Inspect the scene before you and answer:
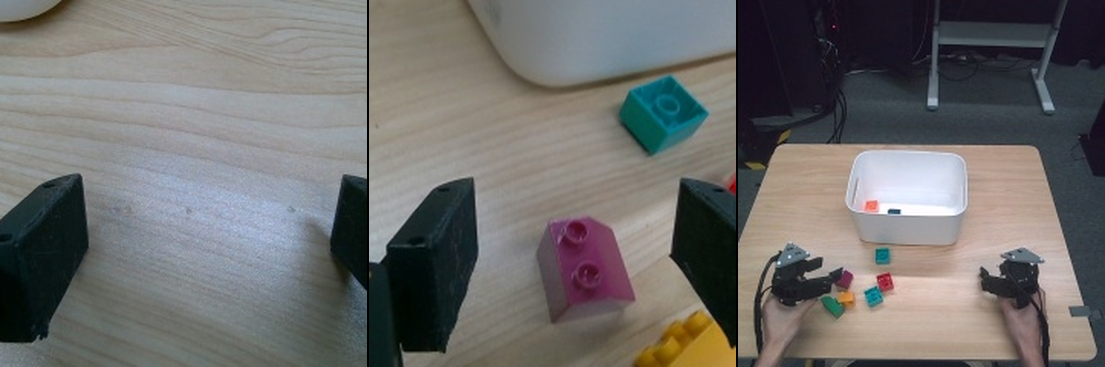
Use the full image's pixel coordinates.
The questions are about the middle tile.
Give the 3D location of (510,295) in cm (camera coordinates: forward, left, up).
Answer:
(14.9, 1.7, -4.5)

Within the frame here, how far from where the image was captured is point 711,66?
0.259 m

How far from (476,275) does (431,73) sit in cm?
11.8

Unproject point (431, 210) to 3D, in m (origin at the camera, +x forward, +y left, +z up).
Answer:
(0.083, 0.027, -0.006)

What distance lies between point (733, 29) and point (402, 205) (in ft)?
0.707

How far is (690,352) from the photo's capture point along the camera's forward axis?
4.77 inches

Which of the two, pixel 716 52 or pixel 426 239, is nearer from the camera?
pixel 426 239

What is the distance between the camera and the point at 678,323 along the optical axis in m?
0.141

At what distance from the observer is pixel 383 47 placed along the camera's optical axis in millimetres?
206

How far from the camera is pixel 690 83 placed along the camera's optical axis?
0.803 ft

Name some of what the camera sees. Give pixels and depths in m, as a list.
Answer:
- purple brick (584, 268): 0.130 m

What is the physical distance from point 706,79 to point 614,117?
8.1cm

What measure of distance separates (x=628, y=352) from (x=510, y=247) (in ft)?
0.208

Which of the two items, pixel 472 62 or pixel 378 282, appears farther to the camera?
pixel 472 62

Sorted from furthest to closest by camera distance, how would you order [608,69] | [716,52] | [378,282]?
[716,52] → [608,69] → [378,282]

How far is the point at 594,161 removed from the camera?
0.636 ft

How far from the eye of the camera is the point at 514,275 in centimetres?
15.3

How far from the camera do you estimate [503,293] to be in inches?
5.84
